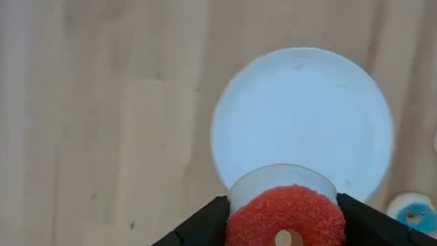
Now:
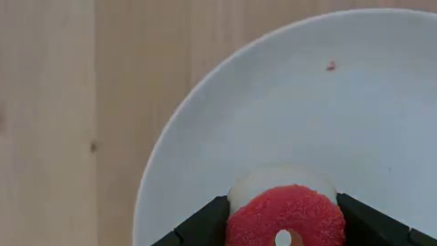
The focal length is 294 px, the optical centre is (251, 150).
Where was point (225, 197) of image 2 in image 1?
on the gripper
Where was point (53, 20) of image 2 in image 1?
[190, 35]
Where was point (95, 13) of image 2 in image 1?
[207, 34]
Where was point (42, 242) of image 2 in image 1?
[171, 126]
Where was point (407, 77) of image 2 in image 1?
[324, 74]
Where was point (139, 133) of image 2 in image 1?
[218, 85]
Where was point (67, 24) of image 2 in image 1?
[195, 38]
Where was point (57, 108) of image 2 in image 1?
[186, 71]
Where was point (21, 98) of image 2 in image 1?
[172, 65]
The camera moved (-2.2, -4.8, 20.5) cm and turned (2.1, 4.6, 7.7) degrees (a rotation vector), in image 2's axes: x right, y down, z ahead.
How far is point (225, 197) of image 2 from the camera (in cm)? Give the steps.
In image 1: it moves with the camera, so can't triangulate
Depth by eye ~ 10.3 cm
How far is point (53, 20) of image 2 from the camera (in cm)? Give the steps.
In image 1: (190, 35)
Lens distortion: small
Without the rotation = (190, 35) rotated by (-2.1, -4.6, -7.7) degrees = (152, 56)
Parallax in x = 152 - 53 = 99 px
Pixels from centre = 152 - 251 = -99 px
Depth = (focal length * move right - pixels from centre * move ahead) / parallax = (294 * (-2.2) - (-99) * 20.5) / 99 = (-646.8 - (-2029.5)) / 99 = 1382.7 / 99 = 14.0 cm
